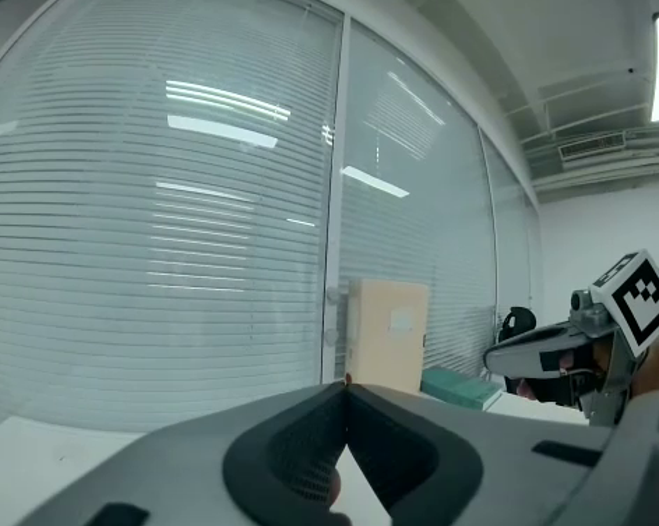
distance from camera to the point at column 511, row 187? 144.3 centimetres
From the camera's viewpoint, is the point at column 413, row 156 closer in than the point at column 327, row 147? no
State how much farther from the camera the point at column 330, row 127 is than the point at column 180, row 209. 18.3 centimetres
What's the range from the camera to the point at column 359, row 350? 42.5 centimetres
